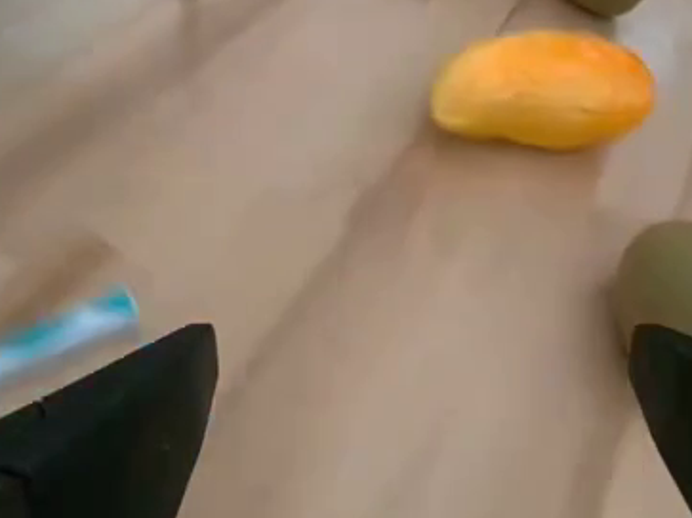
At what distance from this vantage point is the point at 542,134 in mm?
296

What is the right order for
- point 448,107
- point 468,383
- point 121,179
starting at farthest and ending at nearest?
point 448,107
point 121,179
point 468,383

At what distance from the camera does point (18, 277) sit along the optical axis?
0.779ft

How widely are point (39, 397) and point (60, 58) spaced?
17.3 centimetres

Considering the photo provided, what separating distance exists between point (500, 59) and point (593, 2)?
6.04 inches

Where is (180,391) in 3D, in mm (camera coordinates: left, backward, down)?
(24, -91, 19)

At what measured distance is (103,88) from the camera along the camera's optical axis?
0.297 m

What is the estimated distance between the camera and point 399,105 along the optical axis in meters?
0.325

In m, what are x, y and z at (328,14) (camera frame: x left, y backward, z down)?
(0.010, -0.357, -0.142)

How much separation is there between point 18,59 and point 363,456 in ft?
0.801

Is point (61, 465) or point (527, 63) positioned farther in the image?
point (527, 63)

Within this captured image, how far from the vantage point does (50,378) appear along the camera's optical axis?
0.218m

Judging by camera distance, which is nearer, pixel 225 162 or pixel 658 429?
pixel 658 429

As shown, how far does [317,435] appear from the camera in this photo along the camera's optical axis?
22.3 centimetres

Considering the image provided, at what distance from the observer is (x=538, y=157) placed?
1.054ft

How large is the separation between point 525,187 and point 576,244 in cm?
3.9

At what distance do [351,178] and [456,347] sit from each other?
0.095 m

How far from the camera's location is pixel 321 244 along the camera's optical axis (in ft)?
0.880

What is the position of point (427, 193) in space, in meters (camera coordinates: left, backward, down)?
(-0.039, -0.294, -0.032)

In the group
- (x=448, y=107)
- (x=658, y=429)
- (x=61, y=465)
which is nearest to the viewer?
(x=61, y=465)

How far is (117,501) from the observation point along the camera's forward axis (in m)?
0.075

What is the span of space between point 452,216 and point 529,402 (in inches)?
3.65

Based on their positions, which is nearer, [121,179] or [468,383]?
[468,383]
